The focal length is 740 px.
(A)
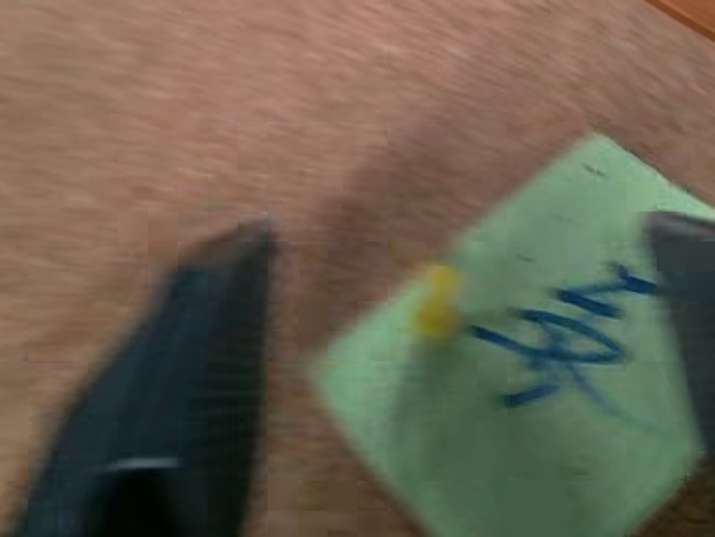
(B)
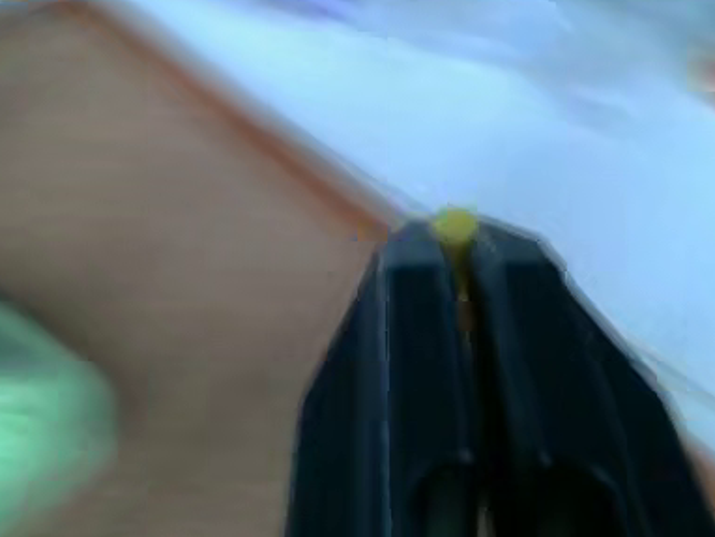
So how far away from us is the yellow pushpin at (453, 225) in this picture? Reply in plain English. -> About 93 mm.
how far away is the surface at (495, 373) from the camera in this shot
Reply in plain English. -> 69 mm, roughly.
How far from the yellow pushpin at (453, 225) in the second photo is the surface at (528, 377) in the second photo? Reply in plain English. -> About 32 mm, straight-line.
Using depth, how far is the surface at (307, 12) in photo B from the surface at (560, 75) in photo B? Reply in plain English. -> 129 mm
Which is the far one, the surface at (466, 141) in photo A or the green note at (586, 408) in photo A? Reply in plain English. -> My answer is the surface at (466, 141) in photo A.
